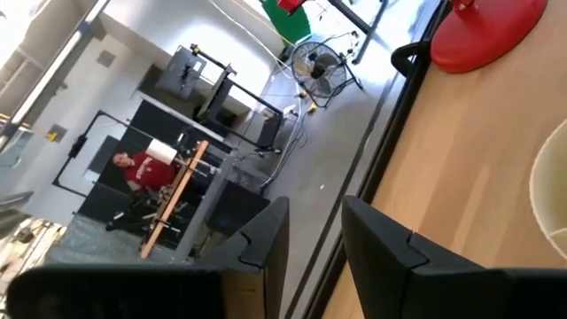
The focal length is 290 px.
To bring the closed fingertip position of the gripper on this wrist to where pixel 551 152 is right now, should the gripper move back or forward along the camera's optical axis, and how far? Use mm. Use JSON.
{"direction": "forward", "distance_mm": 86}

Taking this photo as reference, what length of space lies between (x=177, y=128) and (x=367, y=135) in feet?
7.292

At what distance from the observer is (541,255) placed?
0.801 ft

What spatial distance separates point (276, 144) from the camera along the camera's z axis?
11.665 feet

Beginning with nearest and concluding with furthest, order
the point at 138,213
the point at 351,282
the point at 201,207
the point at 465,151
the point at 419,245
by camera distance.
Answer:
the point at 419,245 < the point at 465,151 < the point at 351,282 < the point at 201,207 < the point at 138,213

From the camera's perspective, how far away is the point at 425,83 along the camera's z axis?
1.572 ft

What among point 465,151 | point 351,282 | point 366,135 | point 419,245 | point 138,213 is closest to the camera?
point 419,245

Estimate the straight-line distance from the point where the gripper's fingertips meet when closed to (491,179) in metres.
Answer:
0.296

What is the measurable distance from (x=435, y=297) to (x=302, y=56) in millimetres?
2907

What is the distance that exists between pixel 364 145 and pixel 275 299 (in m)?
2.114

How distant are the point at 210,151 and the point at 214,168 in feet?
0.750

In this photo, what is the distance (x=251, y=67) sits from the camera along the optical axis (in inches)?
176.40

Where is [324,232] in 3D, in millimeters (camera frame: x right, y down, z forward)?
(271, 493, 2012)

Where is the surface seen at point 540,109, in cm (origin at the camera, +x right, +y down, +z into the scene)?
(27.3, -5.7, 30.4)

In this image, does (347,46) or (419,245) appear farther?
(347,46)

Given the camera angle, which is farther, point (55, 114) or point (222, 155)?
point (55, 114)

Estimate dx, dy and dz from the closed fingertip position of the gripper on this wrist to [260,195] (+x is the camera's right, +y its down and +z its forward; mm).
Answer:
(-275, 328, 2906)

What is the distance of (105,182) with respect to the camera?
3251 millimetres

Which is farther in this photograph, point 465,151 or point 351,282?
point 351,282

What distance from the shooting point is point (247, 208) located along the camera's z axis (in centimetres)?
293.0

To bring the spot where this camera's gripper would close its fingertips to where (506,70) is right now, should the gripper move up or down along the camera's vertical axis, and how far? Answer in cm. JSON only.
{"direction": "up", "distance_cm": 13.7}

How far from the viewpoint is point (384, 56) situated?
247.5 cm

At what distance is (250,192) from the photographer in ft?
9.664

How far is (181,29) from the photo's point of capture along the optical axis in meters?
4.040

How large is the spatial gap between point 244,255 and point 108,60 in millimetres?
4593

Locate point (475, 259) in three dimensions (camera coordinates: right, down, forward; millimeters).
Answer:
(191, 98, 287)

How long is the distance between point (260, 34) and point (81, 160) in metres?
3.060
